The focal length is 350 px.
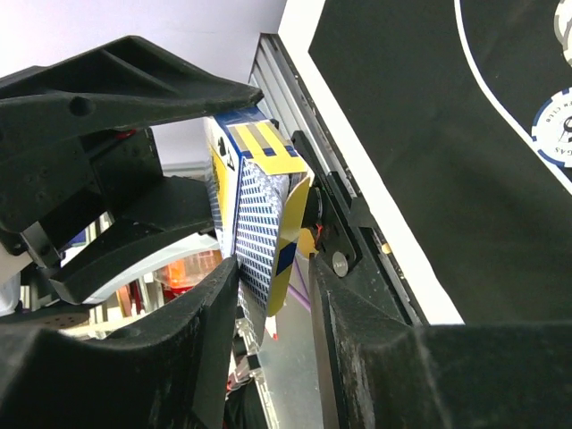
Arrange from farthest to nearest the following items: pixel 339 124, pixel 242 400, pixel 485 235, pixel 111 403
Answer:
1. pixel 242 400
2. pixel 339 124
3. pixel 485 235
4. pixel 111 403

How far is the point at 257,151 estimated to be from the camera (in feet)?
0.44

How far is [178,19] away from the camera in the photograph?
19.30 inches

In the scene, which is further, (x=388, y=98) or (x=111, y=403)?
(x=388, y=98)

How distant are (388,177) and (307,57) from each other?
0.21m

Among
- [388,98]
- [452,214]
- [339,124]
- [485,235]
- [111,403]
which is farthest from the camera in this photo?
[339,124]

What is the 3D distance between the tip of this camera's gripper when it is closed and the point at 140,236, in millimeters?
93

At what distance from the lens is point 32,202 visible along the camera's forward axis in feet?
0.54

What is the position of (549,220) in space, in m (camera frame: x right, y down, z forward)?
(0.158, 0.002, 0.210)

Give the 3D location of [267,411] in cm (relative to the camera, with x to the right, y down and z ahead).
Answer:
(-4.3, 40.7, 72.7)

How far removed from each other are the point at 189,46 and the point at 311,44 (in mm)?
214

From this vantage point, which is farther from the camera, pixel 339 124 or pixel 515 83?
pixel 339 124

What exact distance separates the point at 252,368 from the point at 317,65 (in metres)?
0.62

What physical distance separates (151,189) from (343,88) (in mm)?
243

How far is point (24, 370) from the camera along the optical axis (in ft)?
0.10

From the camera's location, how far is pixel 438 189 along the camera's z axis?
28.2 centimetres

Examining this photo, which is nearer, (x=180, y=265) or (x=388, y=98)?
(x=388, y=98)

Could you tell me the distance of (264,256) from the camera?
0.13 metres

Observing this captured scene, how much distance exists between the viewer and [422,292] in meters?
0.31

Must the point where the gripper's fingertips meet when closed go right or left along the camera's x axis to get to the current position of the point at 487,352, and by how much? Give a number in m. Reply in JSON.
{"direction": "right", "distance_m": 0.025}

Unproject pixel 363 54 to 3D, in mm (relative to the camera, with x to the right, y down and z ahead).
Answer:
(74, -159, 343)

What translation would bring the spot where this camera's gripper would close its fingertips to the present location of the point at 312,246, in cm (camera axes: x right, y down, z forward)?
(3.8, 2.0, 32.5)

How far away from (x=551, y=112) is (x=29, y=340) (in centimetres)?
23.3

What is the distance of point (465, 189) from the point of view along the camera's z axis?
10.24 inches

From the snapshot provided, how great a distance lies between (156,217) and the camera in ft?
0.69

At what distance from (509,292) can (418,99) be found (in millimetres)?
163

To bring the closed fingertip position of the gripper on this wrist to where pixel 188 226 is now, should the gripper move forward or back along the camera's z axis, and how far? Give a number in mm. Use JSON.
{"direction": "forward", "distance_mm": 57}
